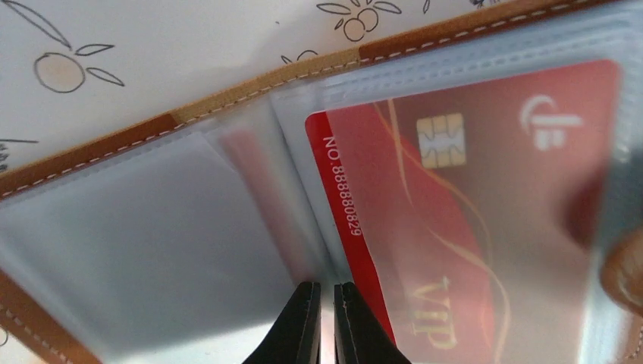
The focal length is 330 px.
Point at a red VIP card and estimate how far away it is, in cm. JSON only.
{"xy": [462, 182], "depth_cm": 7.3}
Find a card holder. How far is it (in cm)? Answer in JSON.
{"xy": [170, 225], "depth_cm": 7.7}
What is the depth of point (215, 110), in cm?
7.2
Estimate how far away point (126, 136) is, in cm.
7.2
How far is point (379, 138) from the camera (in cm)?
7.0
